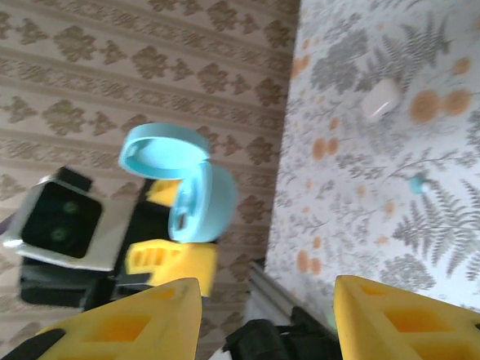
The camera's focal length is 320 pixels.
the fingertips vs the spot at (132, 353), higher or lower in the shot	higher
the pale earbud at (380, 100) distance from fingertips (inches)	15.0
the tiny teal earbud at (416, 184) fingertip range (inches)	13.1
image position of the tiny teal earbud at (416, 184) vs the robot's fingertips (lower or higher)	higher
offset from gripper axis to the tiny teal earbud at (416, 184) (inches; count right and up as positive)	[7.1, -4.0]
